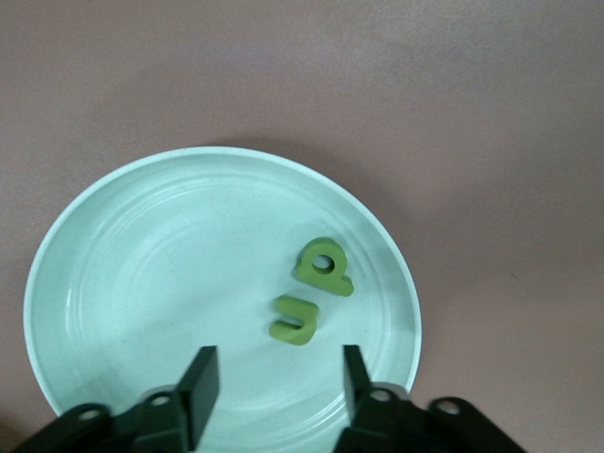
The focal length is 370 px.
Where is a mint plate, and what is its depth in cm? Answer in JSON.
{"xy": [113, 282], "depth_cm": 19.9}
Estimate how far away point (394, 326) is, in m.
0.192
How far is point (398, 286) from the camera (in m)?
0.182
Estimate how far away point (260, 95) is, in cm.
18.4
